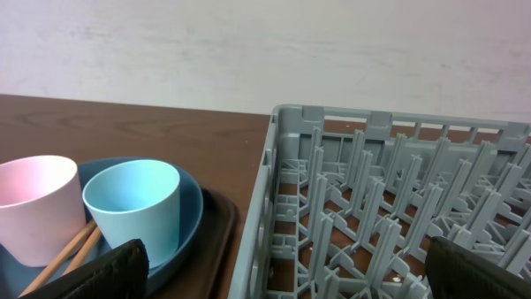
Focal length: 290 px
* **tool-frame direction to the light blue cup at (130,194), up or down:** down
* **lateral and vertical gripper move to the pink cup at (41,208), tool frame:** 19 cm left / 6 cm down
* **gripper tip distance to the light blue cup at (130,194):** 23 cm
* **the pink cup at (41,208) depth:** 23 cm
